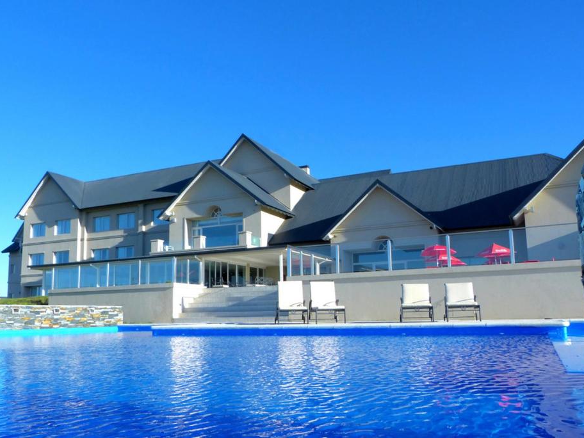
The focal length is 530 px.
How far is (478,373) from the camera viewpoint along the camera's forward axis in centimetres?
643

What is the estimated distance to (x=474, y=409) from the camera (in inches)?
178

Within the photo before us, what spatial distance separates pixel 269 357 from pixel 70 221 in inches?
1317

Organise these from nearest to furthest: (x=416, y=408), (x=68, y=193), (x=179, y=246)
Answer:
(x=416, y=408)
(x=179, y=246)
(x=68, y=193)

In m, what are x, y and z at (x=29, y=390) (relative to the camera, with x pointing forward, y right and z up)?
(6.17, -3.00, -1.96)

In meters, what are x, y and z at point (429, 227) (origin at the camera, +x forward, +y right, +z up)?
(24.42, 6.36, -0.40)

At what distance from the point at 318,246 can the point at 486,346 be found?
10192 mm

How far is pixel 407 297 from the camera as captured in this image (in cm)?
1561

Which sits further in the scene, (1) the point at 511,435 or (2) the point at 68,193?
(2) the point at 68,193

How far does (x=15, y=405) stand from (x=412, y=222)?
21.2 meters

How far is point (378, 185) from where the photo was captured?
25.2 meters

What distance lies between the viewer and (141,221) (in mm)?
36149

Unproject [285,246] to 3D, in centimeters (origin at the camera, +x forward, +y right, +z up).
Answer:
(2353, -29, -120)

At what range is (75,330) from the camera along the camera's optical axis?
19.5 m

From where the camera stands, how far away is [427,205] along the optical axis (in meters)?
25.9

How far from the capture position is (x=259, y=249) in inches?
946

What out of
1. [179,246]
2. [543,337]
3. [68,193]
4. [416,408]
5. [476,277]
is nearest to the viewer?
[416,408]

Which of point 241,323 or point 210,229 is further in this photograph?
point 210,229

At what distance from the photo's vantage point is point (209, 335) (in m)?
15.0

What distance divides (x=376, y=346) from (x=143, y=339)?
23.4 ft

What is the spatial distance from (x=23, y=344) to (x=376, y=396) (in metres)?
11.5

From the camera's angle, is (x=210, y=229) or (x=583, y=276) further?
(x=210, y=229)

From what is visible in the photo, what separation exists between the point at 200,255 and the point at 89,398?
1964 cm
